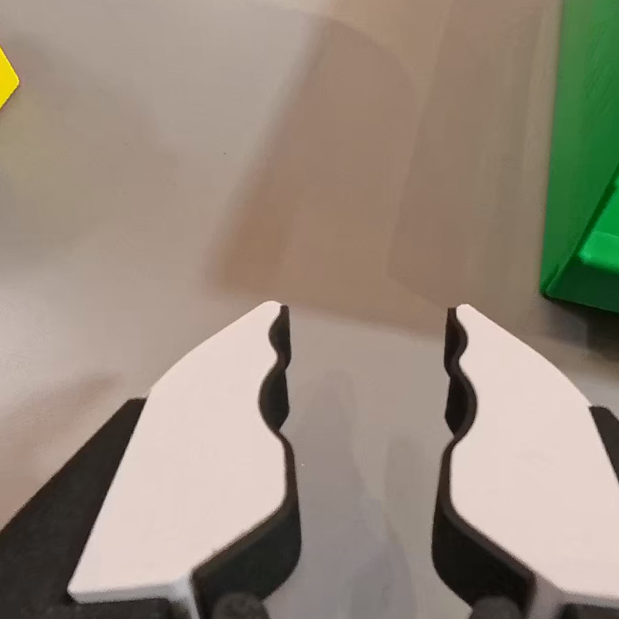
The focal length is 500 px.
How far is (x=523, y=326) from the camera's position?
0.662 feet

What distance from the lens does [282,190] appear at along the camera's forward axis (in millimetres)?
236

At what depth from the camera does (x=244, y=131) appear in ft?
0.83

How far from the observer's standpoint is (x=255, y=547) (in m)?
0.07

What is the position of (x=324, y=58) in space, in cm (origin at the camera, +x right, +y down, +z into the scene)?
(1.1, -13.4, 28.0)

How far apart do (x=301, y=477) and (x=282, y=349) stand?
7.2cm

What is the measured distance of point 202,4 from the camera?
29.8 centimetres

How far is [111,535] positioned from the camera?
7.1 centimetres

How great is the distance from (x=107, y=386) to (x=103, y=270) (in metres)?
0.05

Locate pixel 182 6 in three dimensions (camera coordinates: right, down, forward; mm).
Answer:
(-66, -164, 297)

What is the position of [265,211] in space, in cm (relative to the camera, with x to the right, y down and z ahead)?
(-1.7, -4.2, 23.0)

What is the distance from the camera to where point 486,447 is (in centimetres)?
8.0

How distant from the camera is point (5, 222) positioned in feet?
0.74

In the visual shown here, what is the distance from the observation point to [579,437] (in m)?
0.08
